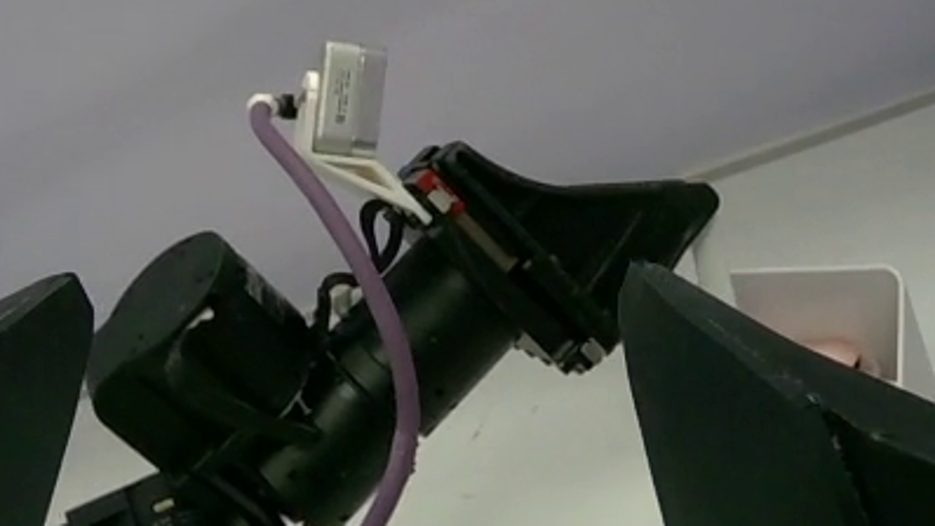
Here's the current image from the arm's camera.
(1) Check the distance from my fingertips to the container seen at (825,308). [mm] No need to be exact.
Solution: That's about 358 millimetres.
